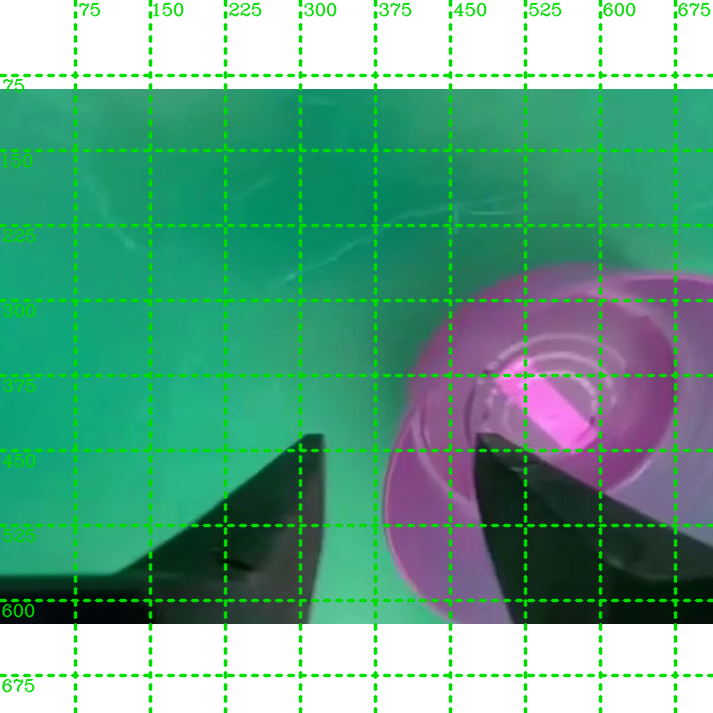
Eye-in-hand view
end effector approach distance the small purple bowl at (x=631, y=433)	6.5 cm
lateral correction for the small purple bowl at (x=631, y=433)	right
